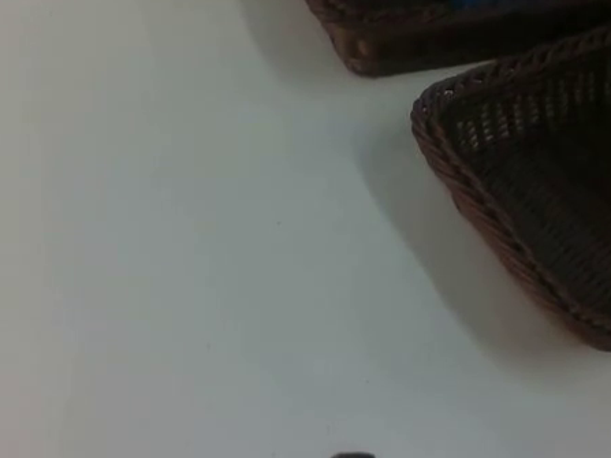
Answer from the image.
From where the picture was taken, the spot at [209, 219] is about 50.6 centimetres away.
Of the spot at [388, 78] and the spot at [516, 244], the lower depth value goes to the spot at [516, 244].
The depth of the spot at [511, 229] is 43.4 centimetres.
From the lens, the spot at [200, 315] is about 46.5 centimetres away.
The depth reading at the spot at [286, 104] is 56.6 centimetres.
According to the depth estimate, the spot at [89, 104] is 55.5 centimetres from the camera.
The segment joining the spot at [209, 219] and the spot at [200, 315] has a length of 6.7 centimetres.
